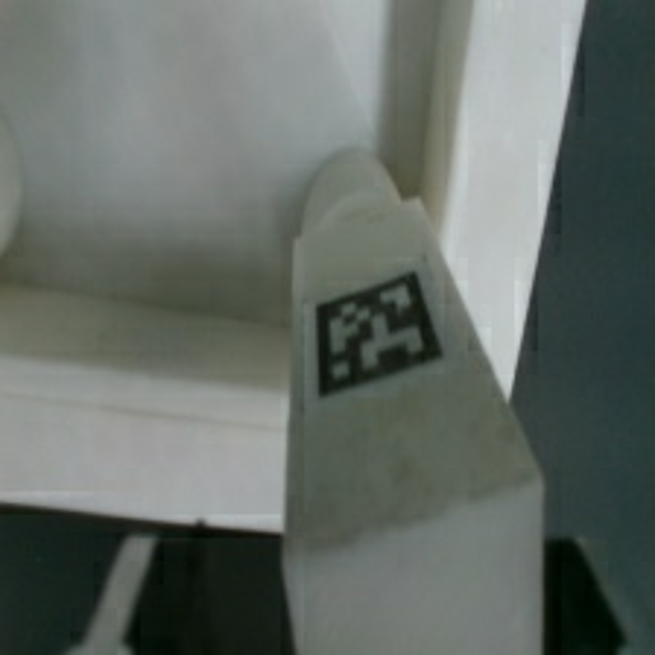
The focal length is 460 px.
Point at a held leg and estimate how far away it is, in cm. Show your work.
Pixel: (390, 366)
Endpoints: (293, 404), (504, 404)
Size in the image = 504 - 293 = 211 px
Physical size ~ 3.3 cm
Depth = focal length * physical size / size in the image = 460 * 3.3 / 211 = 7.2 cm
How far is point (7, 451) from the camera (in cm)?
12.7
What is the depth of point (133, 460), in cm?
13.0
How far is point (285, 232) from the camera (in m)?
0.145
